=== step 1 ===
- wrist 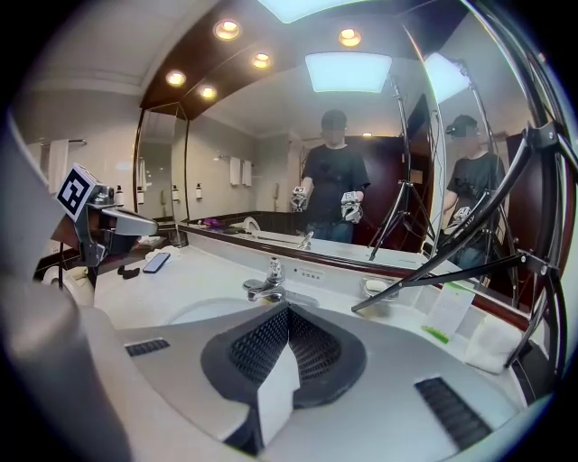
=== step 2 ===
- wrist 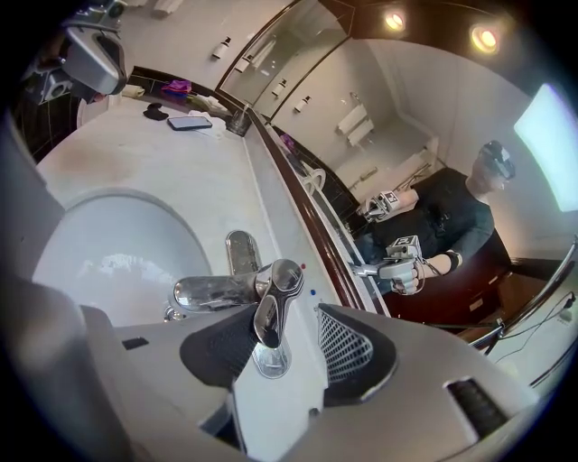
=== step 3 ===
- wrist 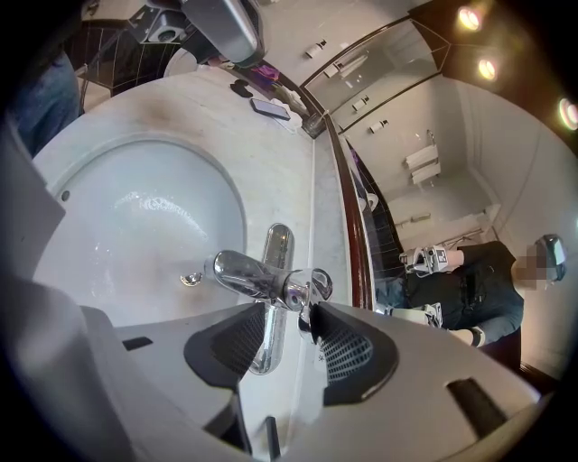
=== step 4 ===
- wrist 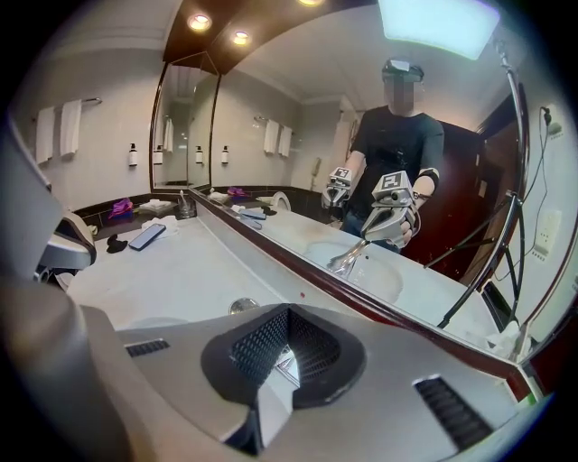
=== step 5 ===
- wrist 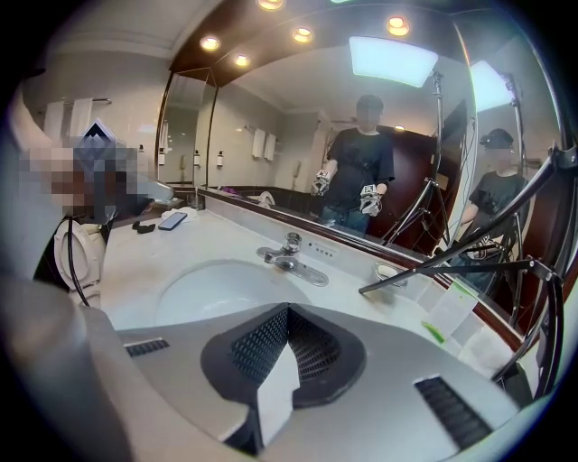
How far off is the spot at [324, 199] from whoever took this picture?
1076 mm
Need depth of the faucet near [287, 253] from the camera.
387 mm
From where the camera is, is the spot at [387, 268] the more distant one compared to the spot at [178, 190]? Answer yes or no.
no
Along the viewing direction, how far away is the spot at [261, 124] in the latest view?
1444 mm
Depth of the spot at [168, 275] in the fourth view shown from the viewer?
291 mm
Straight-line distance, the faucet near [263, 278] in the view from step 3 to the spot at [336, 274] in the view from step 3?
158 mm
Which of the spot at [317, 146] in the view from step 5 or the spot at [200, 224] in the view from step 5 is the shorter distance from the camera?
the spot at [200, 224] in the view from step 5
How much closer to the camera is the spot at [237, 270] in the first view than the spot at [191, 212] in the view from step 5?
101 mm
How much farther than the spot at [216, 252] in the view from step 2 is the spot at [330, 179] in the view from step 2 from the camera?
1524 mm
